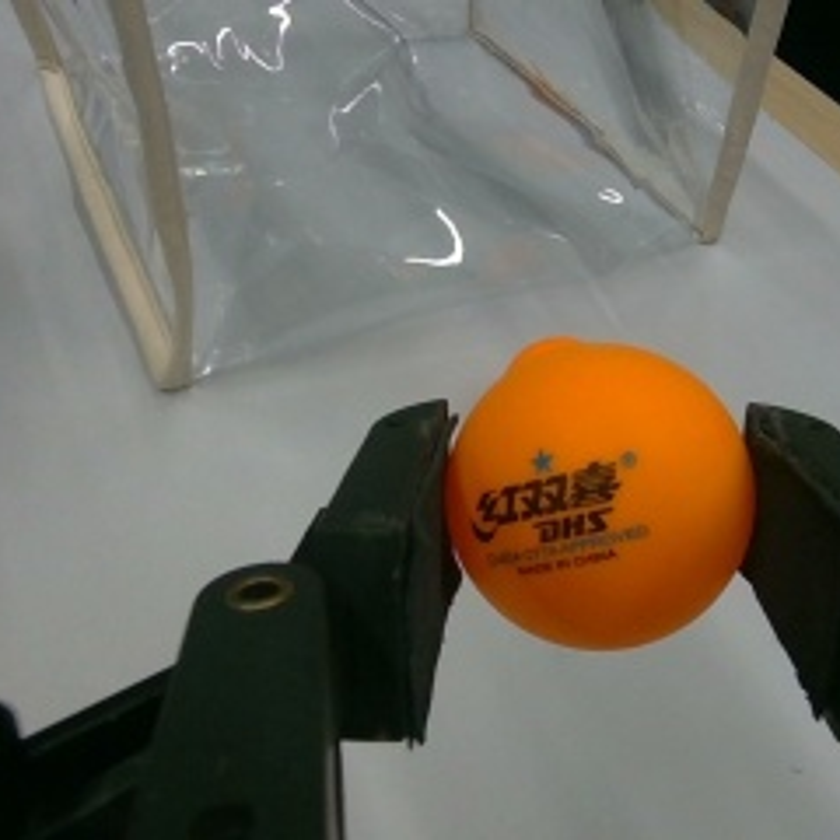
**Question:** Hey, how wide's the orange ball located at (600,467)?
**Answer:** 0.031 meters.

